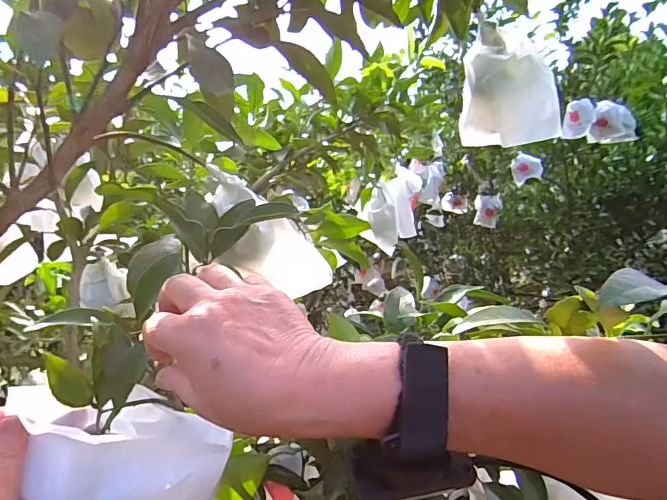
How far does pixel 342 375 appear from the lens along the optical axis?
0.234 m

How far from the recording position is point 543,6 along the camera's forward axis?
224.8 centimetres

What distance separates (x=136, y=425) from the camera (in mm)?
351

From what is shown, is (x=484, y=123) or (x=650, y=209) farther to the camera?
(x=650, y=209)

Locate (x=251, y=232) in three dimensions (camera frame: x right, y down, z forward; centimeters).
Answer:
(-7.1, -1.6, 39.8)

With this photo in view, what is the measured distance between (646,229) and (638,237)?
4.7 centimetres

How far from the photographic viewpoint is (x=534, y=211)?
2.206 meters

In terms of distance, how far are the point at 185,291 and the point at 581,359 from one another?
22.3cm

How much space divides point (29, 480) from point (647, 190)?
2.273 metres

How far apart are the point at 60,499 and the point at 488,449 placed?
257 mm

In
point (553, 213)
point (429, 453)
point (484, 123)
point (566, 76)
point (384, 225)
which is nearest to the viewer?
point (429, 453)

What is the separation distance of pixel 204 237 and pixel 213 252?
0.109 feet

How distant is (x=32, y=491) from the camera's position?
0.944 feet

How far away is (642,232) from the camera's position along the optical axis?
2093 millimetres

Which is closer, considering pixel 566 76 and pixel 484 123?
pixel 484 123

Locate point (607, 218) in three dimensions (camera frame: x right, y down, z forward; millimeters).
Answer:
(1262, -142, 2087)

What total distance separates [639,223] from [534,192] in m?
0.473

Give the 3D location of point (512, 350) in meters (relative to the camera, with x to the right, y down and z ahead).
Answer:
(0.093, 0.053, 0.236)

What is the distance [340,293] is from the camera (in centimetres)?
272.7

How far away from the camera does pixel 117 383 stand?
323 millimetres

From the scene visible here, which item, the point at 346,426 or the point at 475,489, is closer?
the point at 346,426

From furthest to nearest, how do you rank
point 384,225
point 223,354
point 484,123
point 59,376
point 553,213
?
point 553,213 > point 384,225 > point 484,123 > point 59,376 > point 223,354

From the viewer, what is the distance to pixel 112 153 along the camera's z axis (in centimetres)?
52.8
